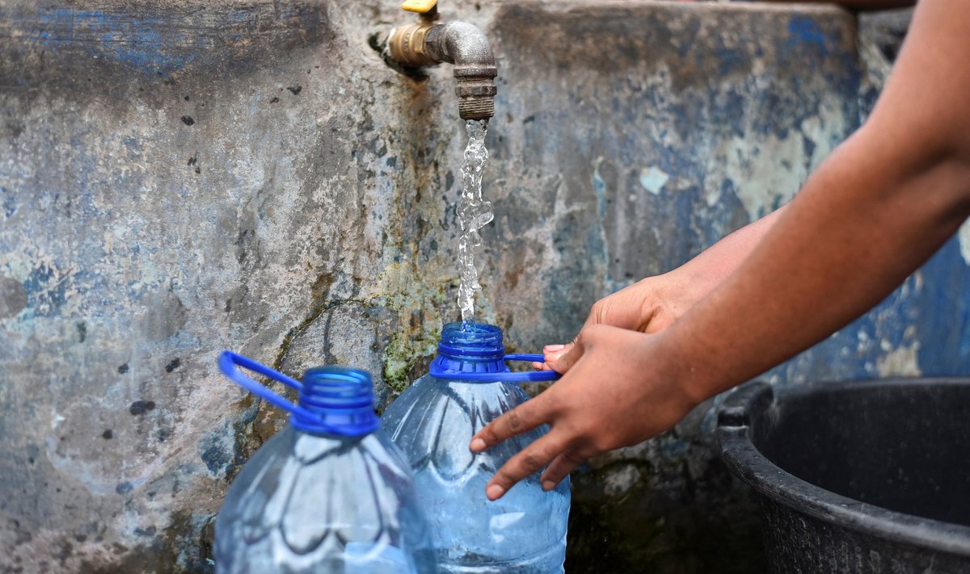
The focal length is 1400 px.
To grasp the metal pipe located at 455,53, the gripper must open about 3.3 cm.
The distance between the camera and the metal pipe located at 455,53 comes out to 100.1 cm.
